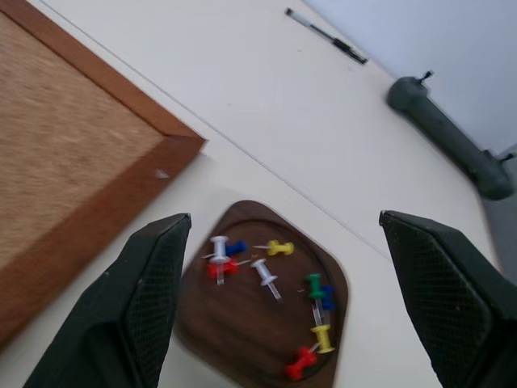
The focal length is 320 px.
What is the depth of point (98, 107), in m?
0.176
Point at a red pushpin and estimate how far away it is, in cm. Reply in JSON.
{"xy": [305, 355], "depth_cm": 16.3}
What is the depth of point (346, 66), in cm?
45.5
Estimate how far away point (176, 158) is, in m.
0.183
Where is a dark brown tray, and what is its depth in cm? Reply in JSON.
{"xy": [254, 326], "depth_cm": 16.0}
